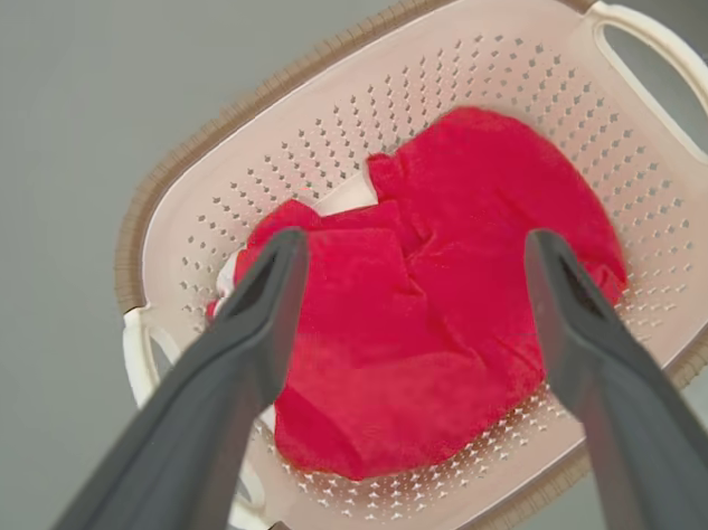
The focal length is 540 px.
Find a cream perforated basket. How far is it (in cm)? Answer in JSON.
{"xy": [465, 45], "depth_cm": 32.1}
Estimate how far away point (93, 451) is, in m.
0.343
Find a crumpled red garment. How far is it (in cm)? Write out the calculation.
Pixel: (432, 302)
Opposite edges: (373, 206), (494, 425)
Size in pixels = √((494 − 373)² + (425 − 206)²) = 250 px
Real size ≈ 15.6 cm
Distance from the camera = focal length × real size ÷ size in pixels = 540 × 15.6 ÷ 250 = 33.7 cm
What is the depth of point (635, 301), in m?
0.311
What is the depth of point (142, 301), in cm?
22.8
